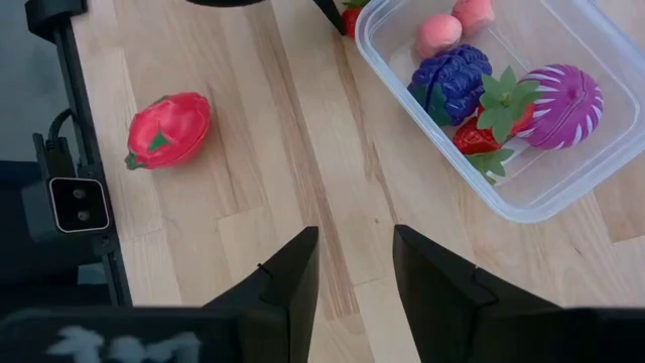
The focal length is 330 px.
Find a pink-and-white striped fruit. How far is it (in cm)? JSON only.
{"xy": [569, 106], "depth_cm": 19.5}
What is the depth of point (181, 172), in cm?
27.4
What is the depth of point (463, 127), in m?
0.221
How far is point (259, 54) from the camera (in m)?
0.272
